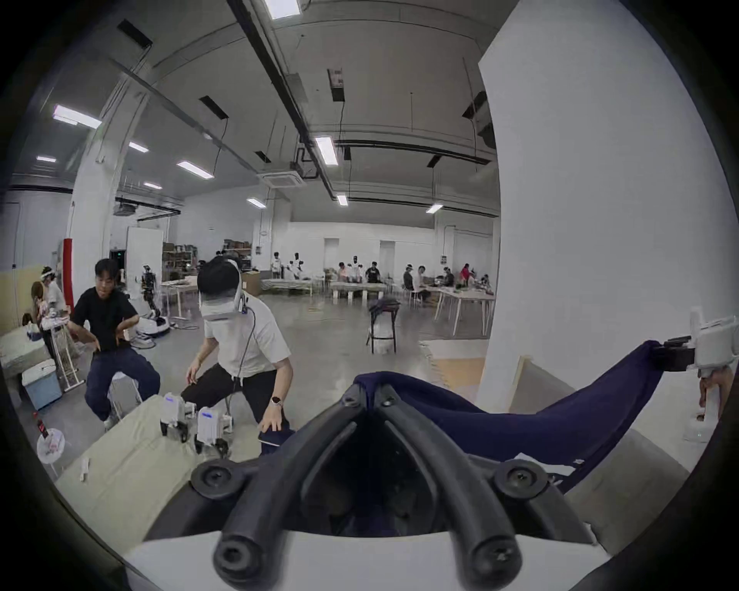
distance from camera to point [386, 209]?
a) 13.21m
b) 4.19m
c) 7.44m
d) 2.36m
c)
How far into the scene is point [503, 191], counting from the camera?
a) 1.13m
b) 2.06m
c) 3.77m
a)
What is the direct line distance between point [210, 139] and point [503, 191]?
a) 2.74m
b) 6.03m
b)
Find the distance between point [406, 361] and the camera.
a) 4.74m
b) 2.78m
b)
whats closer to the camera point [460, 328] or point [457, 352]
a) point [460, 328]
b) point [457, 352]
b)
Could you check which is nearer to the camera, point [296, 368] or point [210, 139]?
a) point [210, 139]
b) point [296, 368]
b)
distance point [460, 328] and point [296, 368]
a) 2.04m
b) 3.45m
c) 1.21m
b)
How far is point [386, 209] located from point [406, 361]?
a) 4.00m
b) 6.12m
b)
